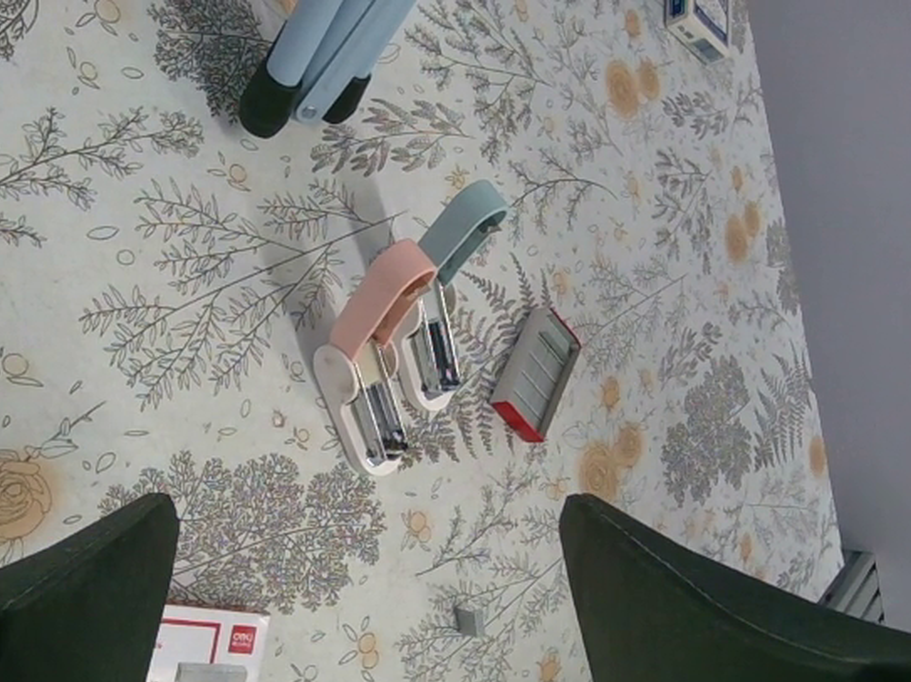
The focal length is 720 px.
**please estimate depth for the red-and-white box @ (203, 635)**
25.6 cm

**Work out how far left or right the red-and-white box @ (203, 635) is from the claw.**
left 6.2 cm

**How far is it, along the gripper's heading, from the fingertips to the pink stapler?**
12.3 cm

**teleop check: sideways distance from claw to the pink stapler?**
left 0.9 cm

